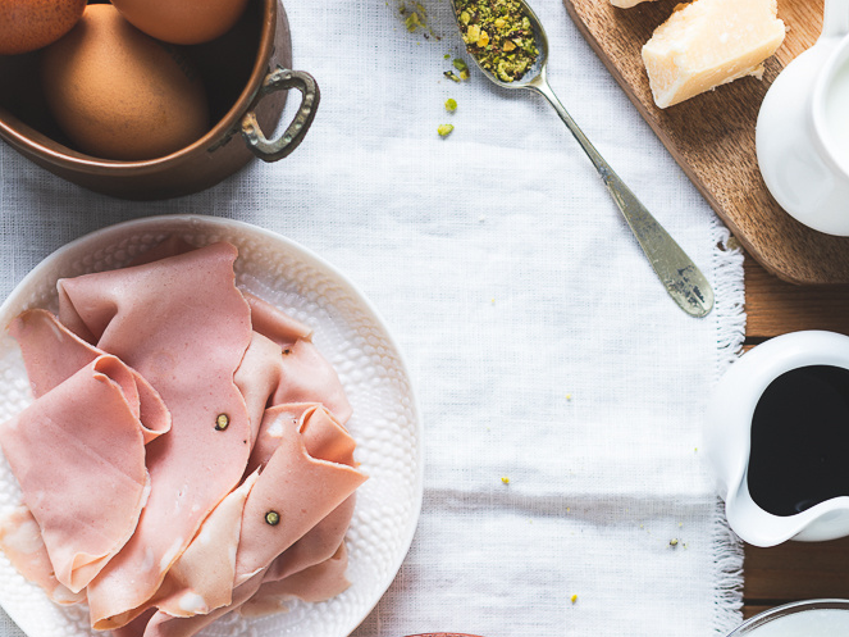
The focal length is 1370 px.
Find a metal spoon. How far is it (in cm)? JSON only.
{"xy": [621, 194], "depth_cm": 46.8}
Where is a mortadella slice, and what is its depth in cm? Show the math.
Pixel: (194, 388)
Endpoints: (145, 608), (178, 256)
Size in the image = √((178 - 145)² + (608 - 256)²) = 354 px
Physical size ≈ 11.3 cm
Depth = focal length × physical size / size in the image = 1370 × 11.3 / 354 = 43.7 cm
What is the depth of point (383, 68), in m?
0.469
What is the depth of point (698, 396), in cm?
47.4
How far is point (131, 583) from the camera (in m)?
0.437
